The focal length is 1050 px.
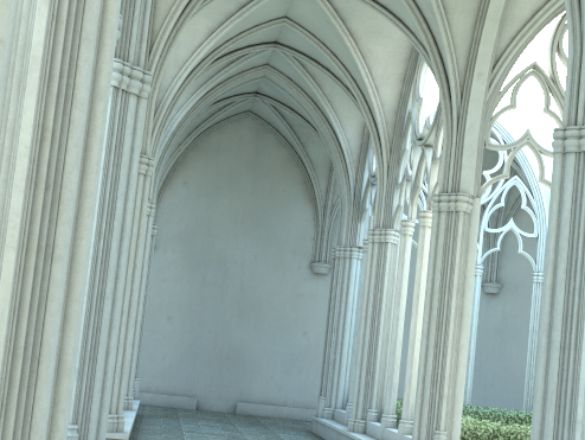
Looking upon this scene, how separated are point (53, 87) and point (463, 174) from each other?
10.4 m

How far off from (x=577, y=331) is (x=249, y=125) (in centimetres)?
1843

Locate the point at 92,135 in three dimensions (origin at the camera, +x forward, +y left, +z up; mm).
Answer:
(5070, 960, 403)

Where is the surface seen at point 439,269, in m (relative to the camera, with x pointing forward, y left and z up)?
(14.58, -2.05, -0.69)

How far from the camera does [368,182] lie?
22.0 m

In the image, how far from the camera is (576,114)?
33.7 feet

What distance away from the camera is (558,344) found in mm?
9906

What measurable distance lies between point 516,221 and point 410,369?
507 inches

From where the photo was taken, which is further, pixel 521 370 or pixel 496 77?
pixel 521 370

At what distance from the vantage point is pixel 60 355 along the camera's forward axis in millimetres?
4931

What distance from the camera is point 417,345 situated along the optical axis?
16.2 metres

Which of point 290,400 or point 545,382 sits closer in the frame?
point 545,382

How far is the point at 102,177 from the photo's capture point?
9372 mm

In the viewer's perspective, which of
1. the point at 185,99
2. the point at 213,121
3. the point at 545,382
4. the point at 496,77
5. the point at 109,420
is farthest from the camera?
the point at 213,121

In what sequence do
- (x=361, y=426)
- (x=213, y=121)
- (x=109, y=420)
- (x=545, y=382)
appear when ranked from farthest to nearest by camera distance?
(x=213, y=121) → (x=361, y=426) → (x=109, y=420) → (x=545, y=382)

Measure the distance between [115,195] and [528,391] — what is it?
1591 centimetres

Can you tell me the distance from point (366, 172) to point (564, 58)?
7.72 meters

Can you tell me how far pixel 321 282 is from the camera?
1073 inches

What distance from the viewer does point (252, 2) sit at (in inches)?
703

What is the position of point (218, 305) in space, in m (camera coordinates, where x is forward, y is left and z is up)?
(26.86, 1.90, -2.19)

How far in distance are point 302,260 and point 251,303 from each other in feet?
5.67

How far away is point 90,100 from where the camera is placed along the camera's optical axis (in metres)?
5.09
